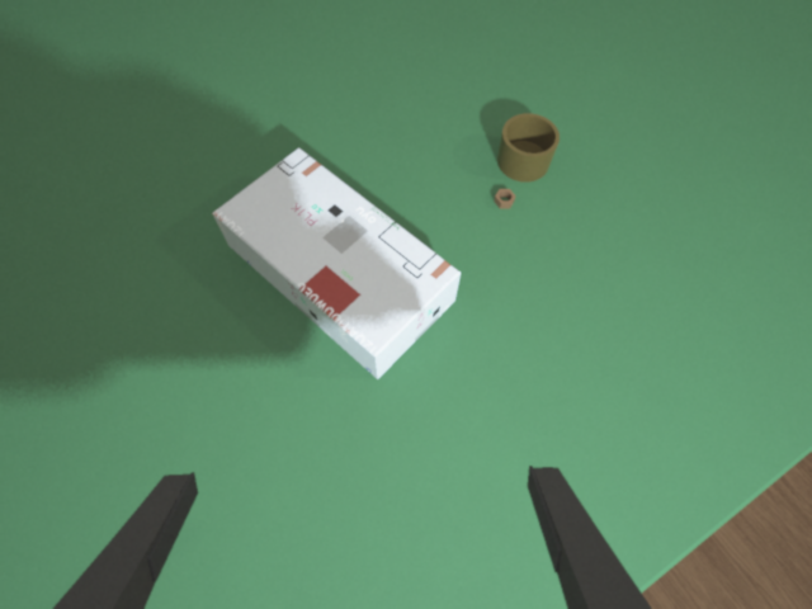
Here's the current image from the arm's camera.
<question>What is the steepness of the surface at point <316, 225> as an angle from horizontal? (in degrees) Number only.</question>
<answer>0</answer>
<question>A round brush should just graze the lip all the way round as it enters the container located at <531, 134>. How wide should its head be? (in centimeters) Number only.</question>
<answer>3</answer>
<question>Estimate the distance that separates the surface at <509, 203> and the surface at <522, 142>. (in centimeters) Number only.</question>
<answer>5</answer>
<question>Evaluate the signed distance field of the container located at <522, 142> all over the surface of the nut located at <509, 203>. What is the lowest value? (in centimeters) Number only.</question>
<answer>1</answer>
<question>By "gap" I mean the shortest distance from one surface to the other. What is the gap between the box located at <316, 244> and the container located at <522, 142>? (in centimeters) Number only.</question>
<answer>8</answer>
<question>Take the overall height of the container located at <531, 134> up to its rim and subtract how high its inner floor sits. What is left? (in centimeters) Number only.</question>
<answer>2</answer>
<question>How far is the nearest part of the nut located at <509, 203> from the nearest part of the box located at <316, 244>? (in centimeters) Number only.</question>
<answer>6</answer>
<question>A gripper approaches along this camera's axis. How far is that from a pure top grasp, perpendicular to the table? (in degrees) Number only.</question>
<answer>27</answer>
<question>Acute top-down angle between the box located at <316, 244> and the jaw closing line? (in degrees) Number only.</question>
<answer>44</answer>
